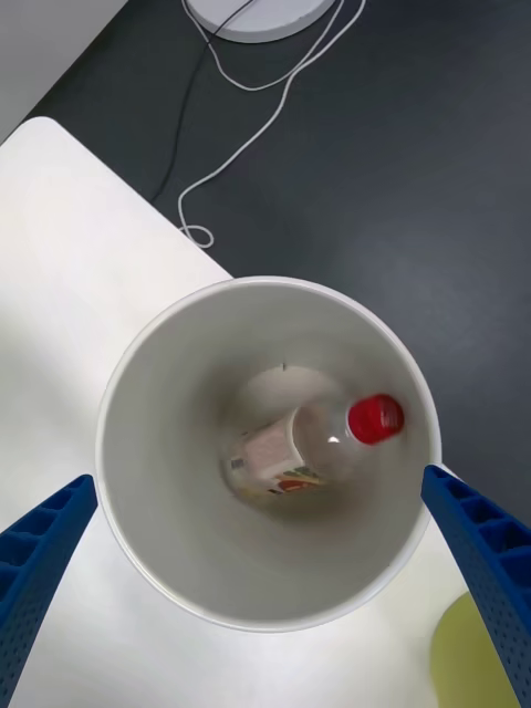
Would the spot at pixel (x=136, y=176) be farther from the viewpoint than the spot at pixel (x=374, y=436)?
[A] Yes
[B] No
A

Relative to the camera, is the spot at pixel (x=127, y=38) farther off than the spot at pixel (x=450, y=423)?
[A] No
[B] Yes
B

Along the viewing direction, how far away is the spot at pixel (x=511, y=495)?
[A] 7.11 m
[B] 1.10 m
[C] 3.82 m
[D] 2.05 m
B

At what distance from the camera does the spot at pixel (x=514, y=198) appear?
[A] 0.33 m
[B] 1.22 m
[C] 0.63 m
B

